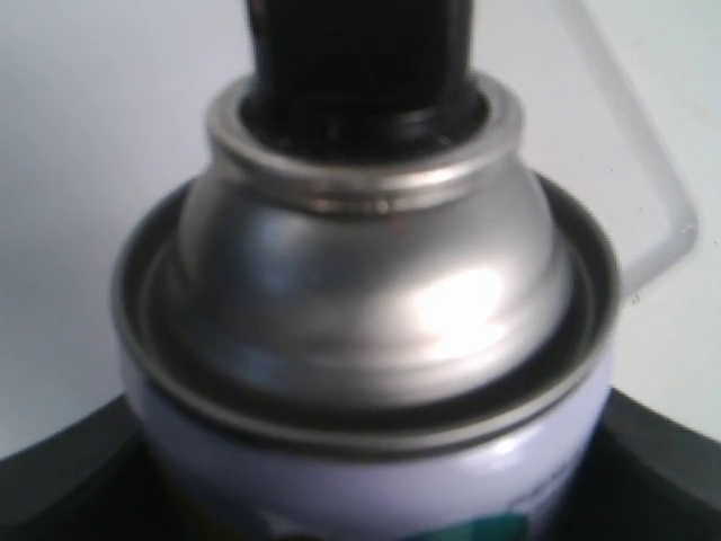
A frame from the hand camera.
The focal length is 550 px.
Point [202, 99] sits 24.9 cm from the camera.
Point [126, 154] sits 23.0 cm from the camera.
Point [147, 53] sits 24.5 cm from the camera.
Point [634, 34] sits 39.4 cm from the camera.
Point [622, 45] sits 38.6 cm from the camera.
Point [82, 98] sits 22.9 cm from the camera.
